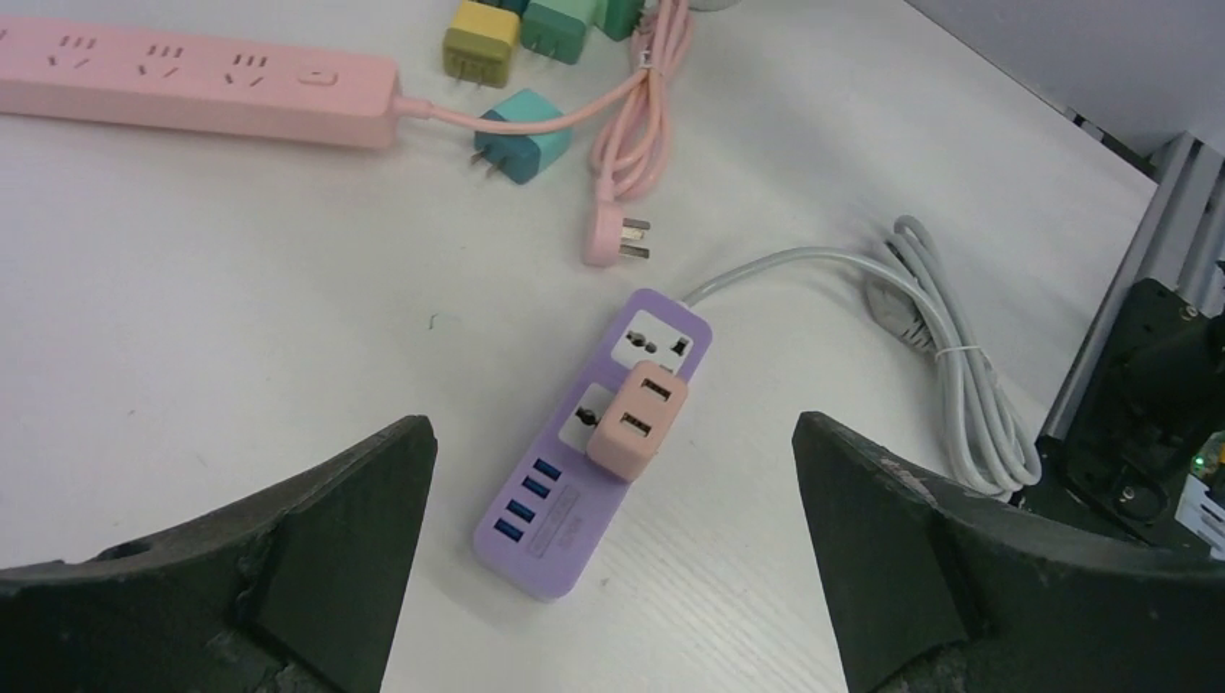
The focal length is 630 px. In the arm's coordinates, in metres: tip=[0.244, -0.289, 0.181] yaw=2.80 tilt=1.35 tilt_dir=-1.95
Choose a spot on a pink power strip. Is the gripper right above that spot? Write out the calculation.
Pink power strip: pixel (96, 72)
Going straight down, the gripper lands at: (560, 531)
Error right in the image ≈ -0.244 m
Error up in the image ≈ 0.214 m
Image right, in the arm's axes = (cos(yaw), sin(yaw)) = (cos(2.80), sin(2.80)) = (-0.942, 0.335)
Image up, in the arm's axes = (-sin(yaw), cos(yaw)) = (-0.335, -0.942)
Move = error right × image right + error up × image up = -0.244 × (-0.942, 0.335) + 0.214 × (-0.335, -0.942) = (0.158, -0.283) m
Target = tip + move = (0.244, -0.289) + (0.158, -0.283) = (0.402, -0.572) m
Length of the move = √(0.158² + (-0.283)²) = 0.324 m
Lined up (within 0.02 m)? 0.324 ≥ 0.02, so no
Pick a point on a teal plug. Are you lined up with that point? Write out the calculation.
Teal plug: pixel (520, 155)
Going straight down, the gripper lands at: (560, 531)
Error right in the image ≈ -0.031 m
Error up in the image ≈ 0.211 m
Image right, in the arm's axes = (cos(yaw), sin(yaw)) = (cos(2.80), sin(2.80)) = (-0.942, 0.335)
Image up, in the arm's axes = (-sin(yaw), cos(yaw)) = (-0.335, -0.942)
Move = error right × image right + error up × image up = -0.031 × (-0.942, 0.335) + 0.211 × (-0.335, -0.942) = (-0.041, -0.209) m
Target = tip + move = (0.244, -0.289) + (-0.041, -0.209) = (0.203, -0.498) m
Length of the move = √((-0.041)² + (-0.209)²) = 0.213 m
Lined up (within 0.02 m)? 0.213 ≥ 0.02, so no
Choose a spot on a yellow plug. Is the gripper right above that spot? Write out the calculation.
Yellow plug: pixel (483, 35)
Going straight down, the gripper lands at: (560, 531)
Error right in the image ≈ -0.061 m
Error up in the image ≈ 0.297 m
Image right, in the arm's axes = (cos(yaw), sin(yaw)) = (cos(2.80), sin(2.80)) = (-0.942, 0.335)
Image up, in the arm's axes = (-sin(yaw), cos(yaw)) = (-0.335, -0.942)
Move = error right × image right + error up × image up = -0.061 × (-0.942, 0.335) + 0.297 × (-0.335, -0.942) = (-0.042, -0.300) m
Target = tip + move = (0.244, -0.289) + (-0.042, -0.300) = (0.202, -0.589) m
Length of the move = √((-0.042)² + (-0.300)²) = 0.303 m
Lined up (within 0.02 m)? 0.303 ≥ 0.02, so no
